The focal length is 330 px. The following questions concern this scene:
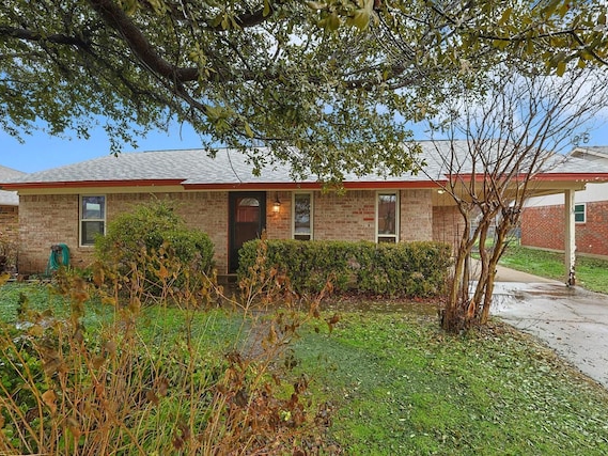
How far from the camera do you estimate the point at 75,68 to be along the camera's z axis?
504 centimetres

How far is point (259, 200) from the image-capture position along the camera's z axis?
983cm

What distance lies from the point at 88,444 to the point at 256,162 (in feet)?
12.1

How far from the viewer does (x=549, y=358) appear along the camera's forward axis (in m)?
4.16

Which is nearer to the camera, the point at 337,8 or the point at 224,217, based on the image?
the point at 337,8

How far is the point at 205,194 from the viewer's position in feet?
32.0

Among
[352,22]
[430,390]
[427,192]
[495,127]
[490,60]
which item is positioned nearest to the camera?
[352,22]

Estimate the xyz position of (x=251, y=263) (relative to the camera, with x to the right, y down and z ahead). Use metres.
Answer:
(-1.15, 0.77, 7.14)

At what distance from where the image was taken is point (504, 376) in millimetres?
3624

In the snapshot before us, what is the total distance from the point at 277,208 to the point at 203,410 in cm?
745

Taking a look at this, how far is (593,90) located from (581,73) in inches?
14.9

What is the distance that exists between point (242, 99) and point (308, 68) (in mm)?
800

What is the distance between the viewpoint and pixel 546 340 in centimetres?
482

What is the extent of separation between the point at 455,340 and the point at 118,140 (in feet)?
22.3

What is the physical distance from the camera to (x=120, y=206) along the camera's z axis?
989 cm

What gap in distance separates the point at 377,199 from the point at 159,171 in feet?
22.8

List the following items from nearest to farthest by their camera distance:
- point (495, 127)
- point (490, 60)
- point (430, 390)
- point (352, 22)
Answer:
point (352, 22) → point (430, 390) → point (490, 60) → point (495, 127)

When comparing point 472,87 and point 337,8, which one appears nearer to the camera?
point 337,8

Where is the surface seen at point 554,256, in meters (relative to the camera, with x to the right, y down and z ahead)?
(10.93, 1.26, 14.86)

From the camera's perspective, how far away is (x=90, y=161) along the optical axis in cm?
1230

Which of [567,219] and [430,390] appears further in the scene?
[567,219]

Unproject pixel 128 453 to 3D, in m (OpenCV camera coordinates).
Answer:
(-0.94, 1.20, 1.73)

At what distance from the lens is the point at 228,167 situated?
35.3 ft
